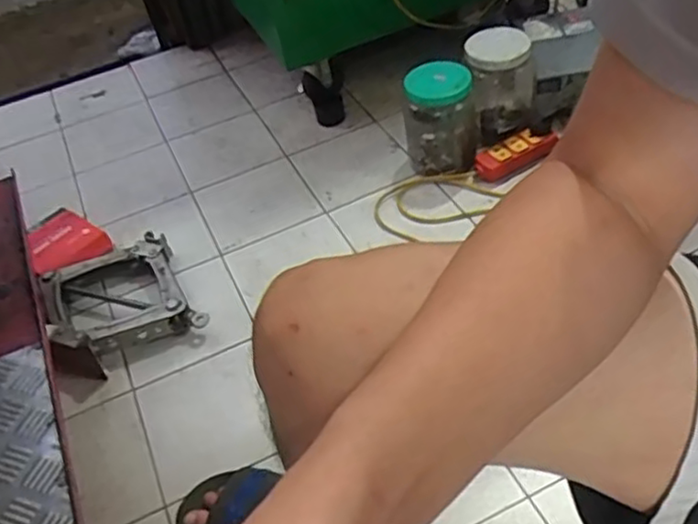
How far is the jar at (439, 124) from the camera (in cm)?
121.1
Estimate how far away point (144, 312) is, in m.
1.056
